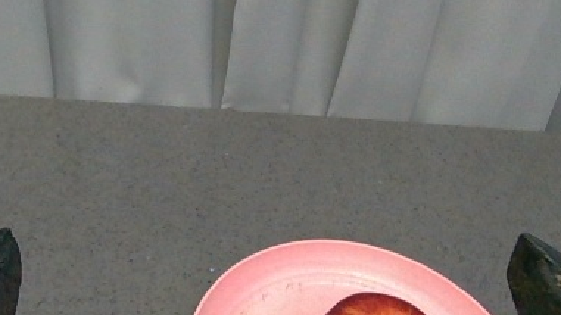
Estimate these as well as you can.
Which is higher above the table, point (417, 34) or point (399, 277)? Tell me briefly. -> The one that's higher is point (417, 34).
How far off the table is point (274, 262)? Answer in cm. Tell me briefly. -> Measured up from the table, point (274, 262) is at 2.4 centimeters.
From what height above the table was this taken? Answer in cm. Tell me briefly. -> The camera is 35.0 centimeters above the table.
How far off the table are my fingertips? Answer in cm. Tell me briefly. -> To bring its tips level with the table, the hand must descend 27.9 centimeters.
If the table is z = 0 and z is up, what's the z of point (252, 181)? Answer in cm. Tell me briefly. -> Relative to the table, the height of point (252, 181) is 0.0 centimeters.
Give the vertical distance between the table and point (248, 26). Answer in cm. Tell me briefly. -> Point (248, 26) is 11.0 centimeters above the table.
